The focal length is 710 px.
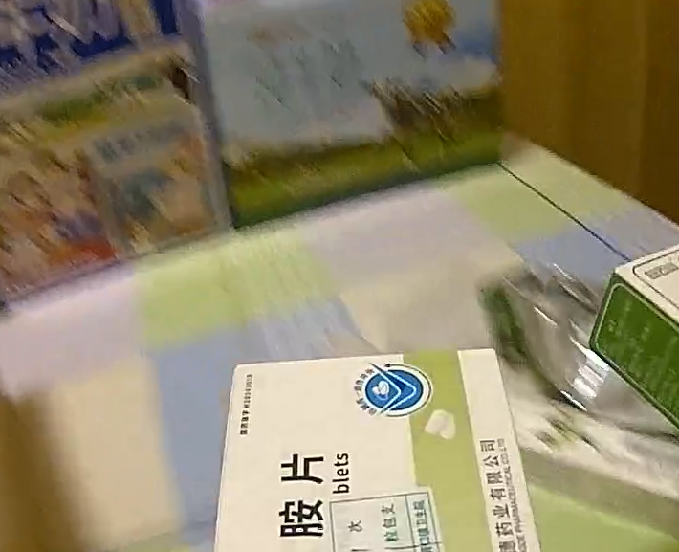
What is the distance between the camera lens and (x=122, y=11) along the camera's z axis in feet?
1.703

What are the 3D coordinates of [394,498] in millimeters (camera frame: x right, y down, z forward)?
(11, 46, 143)

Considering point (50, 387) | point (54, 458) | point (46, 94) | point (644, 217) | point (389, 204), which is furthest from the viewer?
point (389, 204)

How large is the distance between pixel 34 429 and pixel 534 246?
15.58 inches

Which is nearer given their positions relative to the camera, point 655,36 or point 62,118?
point 62,118

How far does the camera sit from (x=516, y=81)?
833 millimetres

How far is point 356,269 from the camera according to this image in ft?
1.835

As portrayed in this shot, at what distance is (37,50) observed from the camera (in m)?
0.505

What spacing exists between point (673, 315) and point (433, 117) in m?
0.507

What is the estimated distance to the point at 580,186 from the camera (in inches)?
25.61

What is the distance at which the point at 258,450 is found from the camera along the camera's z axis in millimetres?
158

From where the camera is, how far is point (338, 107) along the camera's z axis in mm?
617

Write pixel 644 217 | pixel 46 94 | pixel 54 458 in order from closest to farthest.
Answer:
pixel 54 458 < pixel 46 94 < pixel 644 217

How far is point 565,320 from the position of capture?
1.193 ft

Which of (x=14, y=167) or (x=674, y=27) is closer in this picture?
(x=14, y=167)

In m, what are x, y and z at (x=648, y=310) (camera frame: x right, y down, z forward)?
(0.080, 0.007, 0.174)

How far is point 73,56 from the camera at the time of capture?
1.703 ft

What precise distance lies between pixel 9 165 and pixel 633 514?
51.0cm

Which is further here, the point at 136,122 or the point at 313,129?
the point at 313,129

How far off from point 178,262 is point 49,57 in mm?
211

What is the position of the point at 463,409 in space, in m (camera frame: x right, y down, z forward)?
(0.029, 0.031, 0.161)

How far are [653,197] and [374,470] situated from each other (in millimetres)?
981

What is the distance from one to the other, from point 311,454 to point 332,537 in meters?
0.022
